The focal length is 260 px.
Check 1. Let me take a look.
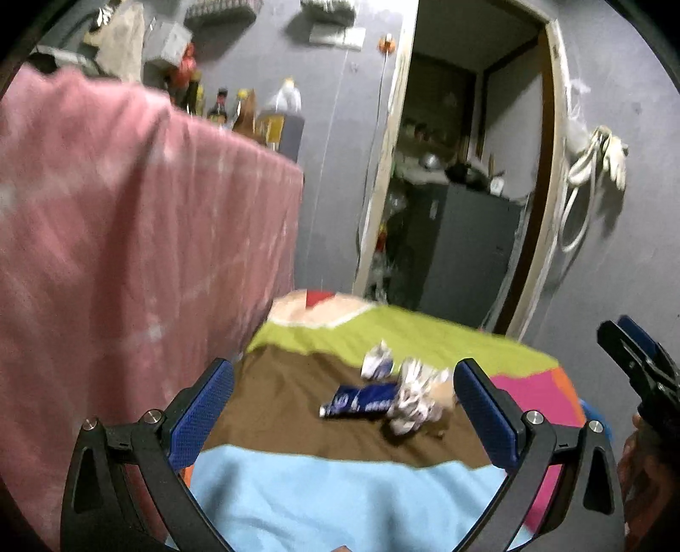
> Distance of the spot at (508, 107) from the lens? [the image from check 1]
About 1.151 meters.
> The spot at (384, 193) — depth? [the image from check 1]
Roughly 0.731 meters.
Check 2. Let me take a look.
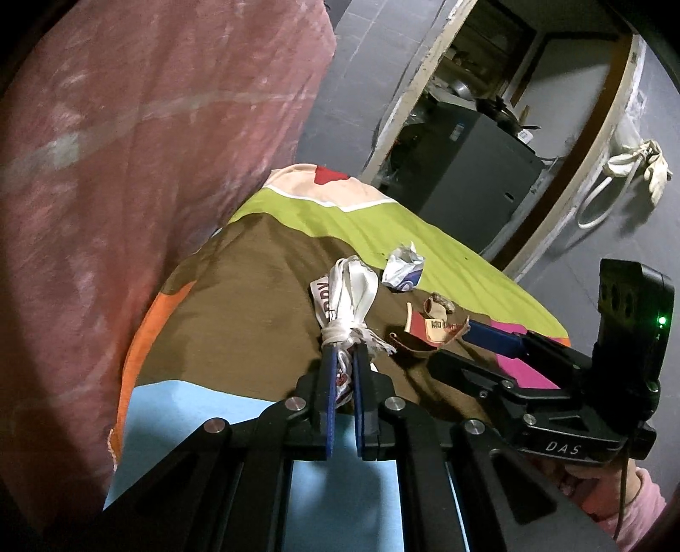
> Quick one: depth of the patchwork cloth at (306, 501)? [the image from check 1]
That's 0.127 meters.
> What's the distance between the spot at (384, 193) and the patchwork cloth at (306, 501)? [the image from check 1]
Around 0.748 meters, point to point.
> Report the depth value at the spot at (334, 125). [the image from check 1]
The spot at (334, 125) sits about 0.647 meters away.
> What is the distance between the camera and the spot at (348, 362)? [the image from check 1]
0.294 meters, roughly.
